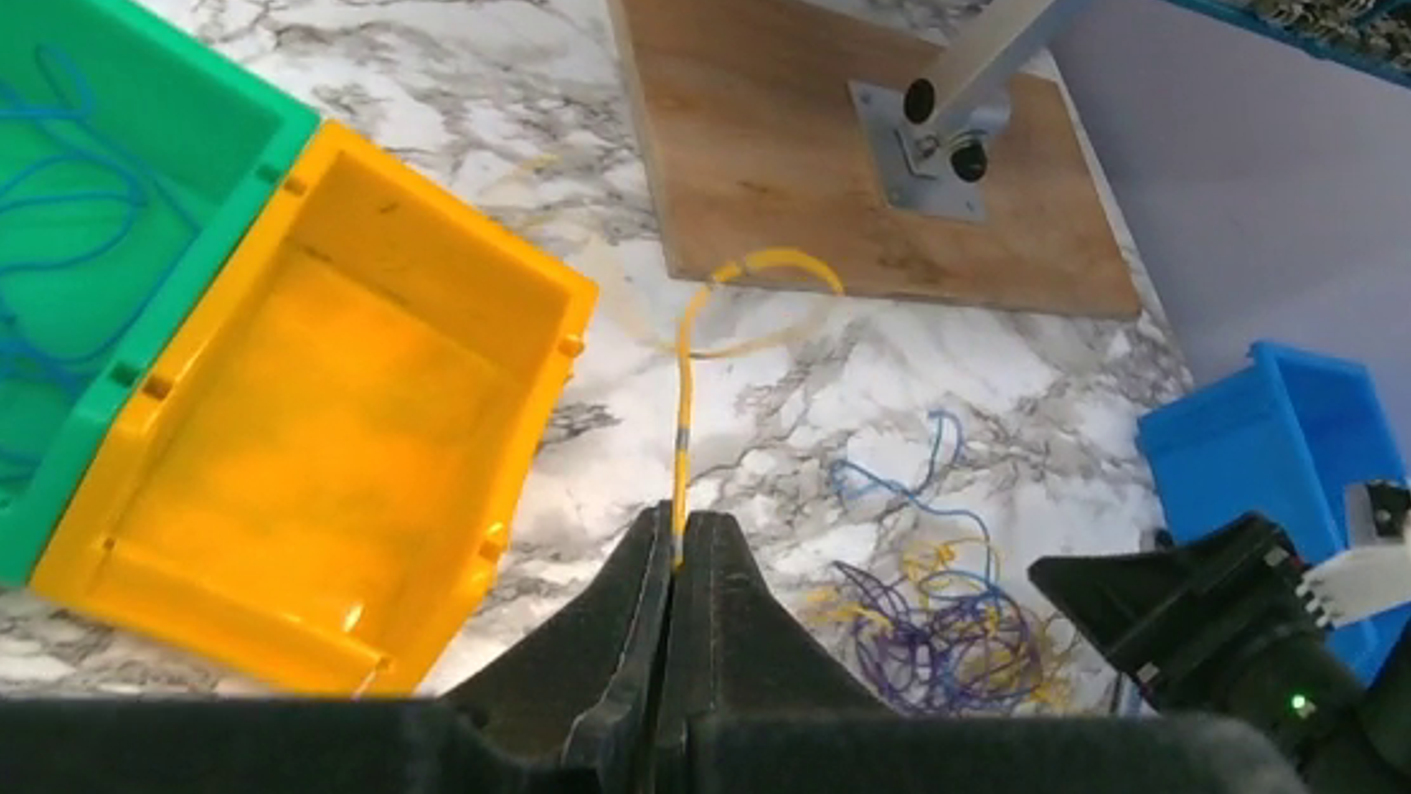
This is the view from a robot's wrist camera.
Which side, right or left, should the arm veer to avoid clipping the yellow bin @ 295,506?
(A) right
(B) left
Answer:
A
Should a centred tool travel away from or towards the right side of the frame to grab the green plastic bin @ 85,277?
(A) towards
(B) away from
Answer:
B
